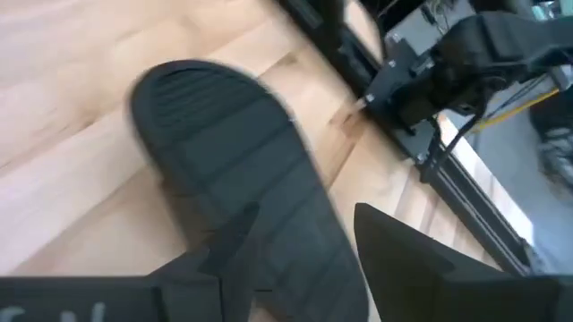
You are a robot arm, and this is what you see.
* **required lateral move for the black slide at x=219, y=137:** left
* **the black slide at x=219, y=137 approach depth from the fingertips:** 5.7 cm
